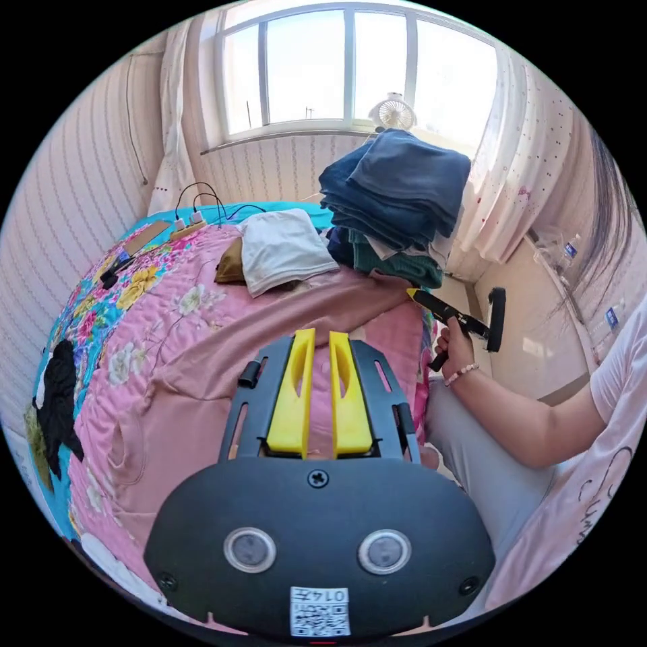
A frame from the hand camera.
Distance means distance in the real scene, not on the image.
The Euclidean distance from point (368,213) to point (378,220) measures 2.4 centimetres.
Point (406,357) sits 35.1 centimetres from the camera.
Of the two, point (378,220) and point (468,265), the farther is point (468,265).
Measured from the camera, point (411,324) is 38.8 centimetres away.
